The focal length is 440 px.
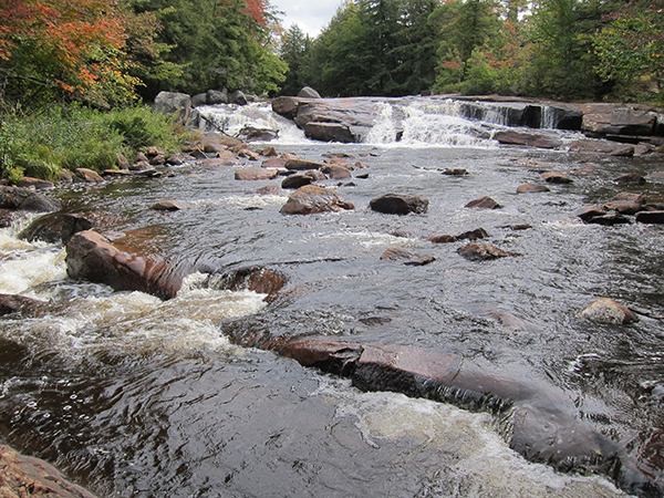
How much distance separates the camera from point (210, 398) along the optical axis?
284 cm

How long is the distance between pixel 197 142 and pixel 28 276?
39.4ft

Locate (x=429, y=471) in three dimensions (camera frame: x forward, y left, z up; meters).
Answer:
(2.22, -0.50, -1.13)

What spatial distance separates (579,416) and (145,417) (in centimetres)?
252

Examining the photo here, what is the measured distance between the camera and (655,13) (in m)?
13.0

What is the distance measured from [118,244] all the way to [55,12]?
252 inches

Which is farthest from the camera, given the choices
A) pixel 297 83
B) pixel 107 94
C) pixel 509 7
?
pixel 297 83

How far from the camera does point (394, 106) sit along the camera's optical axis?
22266 mm

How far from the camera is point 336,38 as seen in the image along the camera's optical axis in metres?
45.2

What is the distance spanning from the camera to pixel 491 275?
4668 mm

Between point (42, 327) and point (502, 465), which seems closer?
point (502, 465)

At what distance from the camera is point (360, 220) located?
23.0 feet

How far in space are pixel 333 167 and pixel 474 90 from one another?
20103 mm

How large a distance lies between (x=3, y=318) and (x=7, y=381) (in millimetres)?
1282

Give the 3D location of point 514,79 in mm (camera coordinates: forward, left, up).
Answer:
(25672, -10642, 9930)

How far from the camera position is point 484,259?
16.9 ft

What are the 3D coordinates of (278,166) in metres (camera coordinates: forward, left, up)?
(12.70, 1.55, 2.38)

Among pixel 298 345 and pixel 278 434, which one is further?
pixel 298 345

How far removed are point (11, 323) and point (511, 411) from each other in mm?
4119

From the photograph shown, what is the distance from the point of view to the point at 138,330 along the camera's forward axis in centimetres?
379

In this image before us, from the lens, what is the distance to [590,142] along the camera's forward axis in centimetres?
1617

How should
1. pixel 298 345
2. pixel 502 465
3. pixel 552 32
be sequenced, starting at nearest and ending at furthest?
pixel 502 465 < pixel 298 345 < pixel 552 32

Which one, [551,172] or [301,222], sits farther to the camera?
[551,172]
